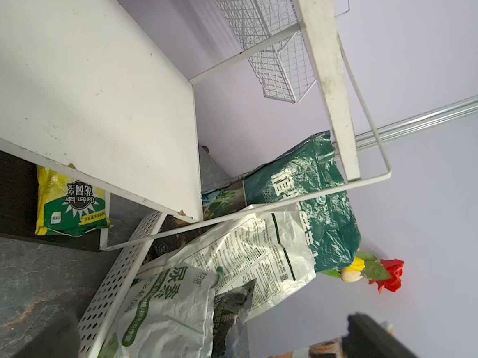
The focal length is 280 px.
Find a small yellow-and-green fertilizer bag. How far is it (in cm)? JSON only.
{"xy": [72, 214], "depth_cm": 34.4}
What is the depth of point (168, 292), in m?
0.276
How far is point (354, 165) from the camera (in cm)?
22.8
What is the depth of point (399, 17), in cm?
55.3
